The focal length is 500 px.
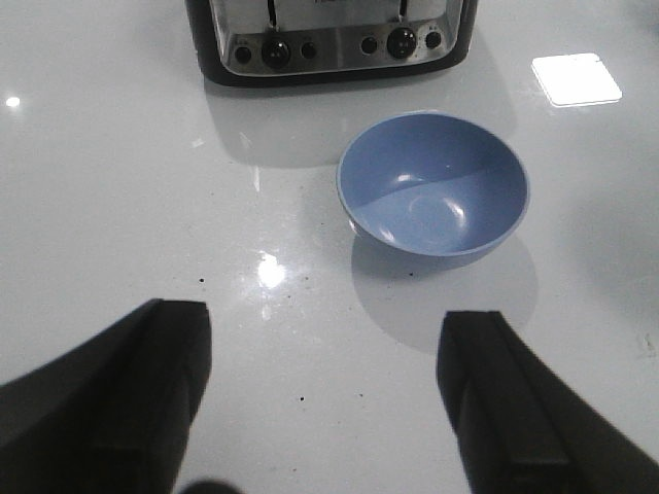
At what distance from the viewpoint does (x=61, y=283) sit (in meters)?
0.379

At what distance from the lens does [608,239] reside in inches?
15.41

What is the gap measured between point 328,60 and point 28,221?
0.959ft

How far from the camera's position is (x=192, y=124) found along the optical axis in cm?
48.0

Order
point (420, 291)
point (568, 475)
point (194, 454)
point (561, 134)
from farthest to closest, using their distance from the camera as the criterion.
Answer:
point (561, 134)
point (420, 291)
point (194, 454)
point (568, 475)

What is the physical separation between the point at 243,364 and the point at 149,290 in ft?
0.310

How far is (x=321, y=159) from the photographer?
45.0cm

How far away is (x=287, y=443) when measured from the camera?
0.309 meters

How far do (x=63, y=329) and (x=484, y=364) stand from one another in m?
0.345

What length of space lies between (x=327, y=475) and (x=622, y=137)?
0.380 m

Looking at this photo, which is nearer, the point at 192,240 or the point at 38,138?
the point at 192,240

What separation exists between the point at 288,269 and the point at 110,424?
30.5cm

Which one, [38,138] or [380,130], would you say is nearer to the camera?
[380,130]

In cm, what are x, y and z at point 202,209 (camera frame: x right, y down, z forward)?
(-10.6, -1.2, 41.8)

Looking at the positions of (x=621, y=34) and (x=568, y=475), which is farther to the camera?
(x=621, y=34)

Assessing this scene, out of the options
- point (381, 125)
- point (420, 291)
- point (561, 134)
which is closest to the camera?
point (420, 291)

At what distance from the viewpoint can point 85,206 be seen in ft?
1.388

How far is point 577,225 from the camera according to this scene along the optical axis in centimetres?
40.0

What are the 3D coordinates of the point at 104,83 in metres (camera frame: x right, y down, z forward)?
(-0.230, -0.143, 0.519)

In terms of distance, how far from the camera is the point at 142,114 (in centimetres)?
49.0

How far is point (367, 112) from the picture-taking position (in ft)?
1.591

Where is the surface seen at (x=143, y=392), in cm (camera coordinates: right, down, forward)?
(-3.1, 2.8, 8.3)

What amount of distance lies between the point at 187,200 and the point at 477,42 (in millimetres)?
349
